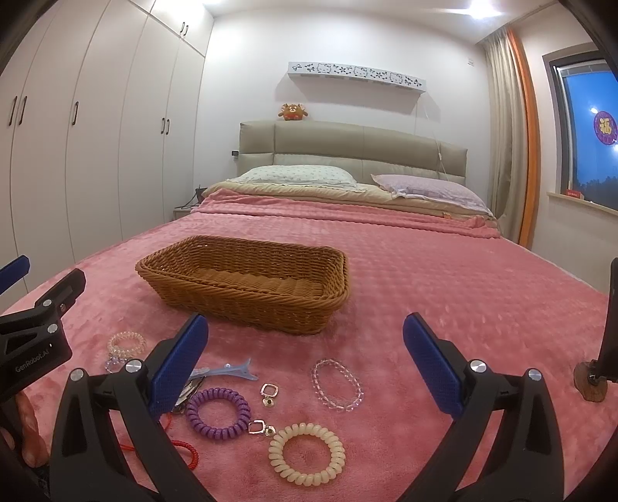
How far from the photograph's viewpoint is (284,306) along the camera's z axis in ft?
0.792

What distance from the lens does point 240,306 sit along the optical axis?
0.856 ft

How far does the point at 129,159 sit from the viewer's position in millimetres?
1097

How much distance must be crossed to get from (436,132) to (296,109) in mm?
1251

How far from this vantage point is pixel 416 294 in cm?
38.3

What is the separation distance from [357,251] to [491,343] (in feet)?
1.322

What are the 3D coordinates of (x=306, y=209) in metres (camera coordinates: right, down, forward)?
(-0.009, -0.197, 1.104)

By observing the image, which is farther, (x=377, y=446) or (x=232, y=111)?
(x=232, y=111)

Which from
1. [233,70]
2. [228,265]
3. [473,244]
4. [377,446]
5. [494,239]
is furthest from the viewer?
[233,70]

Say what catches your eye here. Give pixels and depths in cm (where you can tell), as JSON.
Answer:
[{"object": "purple coil tie", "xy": [218, 411]}, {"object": "basket", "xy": [247, 305], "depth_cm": 25.7}, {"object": "pink blanket", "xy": [444, 278], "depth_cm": 45.8}]

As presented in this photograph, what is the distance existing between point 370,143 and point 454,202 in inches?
31.17

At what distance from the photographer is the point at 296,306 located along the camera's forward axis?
23.7cm

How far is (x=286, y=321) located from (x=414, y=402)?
0.164 m

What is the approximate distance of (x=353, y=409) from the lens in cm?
17.0

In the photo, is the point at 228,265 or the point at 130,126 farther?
the point at 130,126

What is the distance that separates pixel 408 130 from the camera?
1742mm

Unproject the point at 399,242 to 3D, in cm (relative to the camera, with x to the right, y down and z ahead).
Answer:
(28.9, -2.7, 71.9)

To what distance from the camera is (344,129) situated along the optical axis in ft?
5.350
